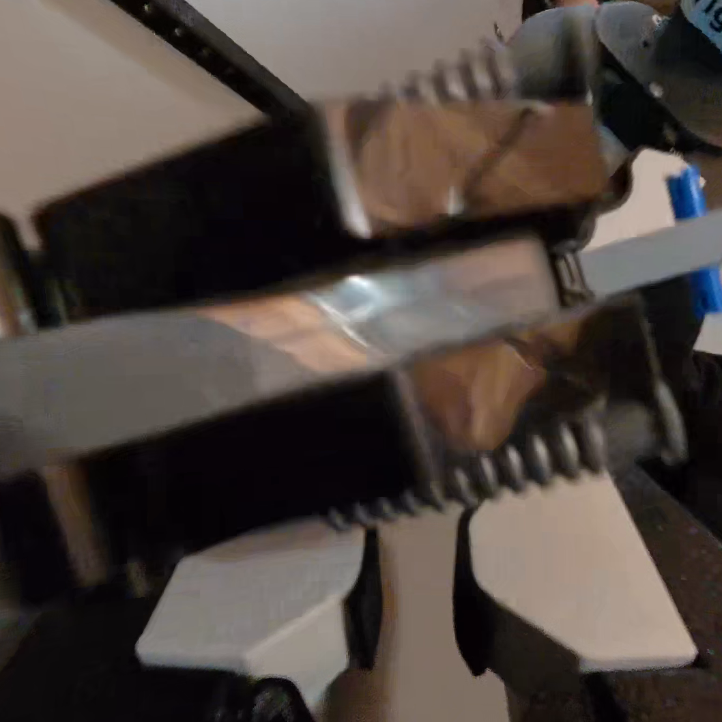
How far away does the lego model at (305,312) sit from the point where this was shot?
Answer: Roughly 50 millimeters from the viewpoint.
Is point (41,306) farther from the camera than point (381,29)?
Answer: no
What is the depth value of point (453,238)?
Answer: Its depth is about 51 millimeters.
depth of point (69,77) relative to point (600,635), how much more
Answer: My estimate is 61 millimeters.
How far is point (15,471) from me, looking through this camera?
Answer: Approximately 50 millimeters.
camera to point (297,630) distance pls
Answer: Maybe 65 millimeters.
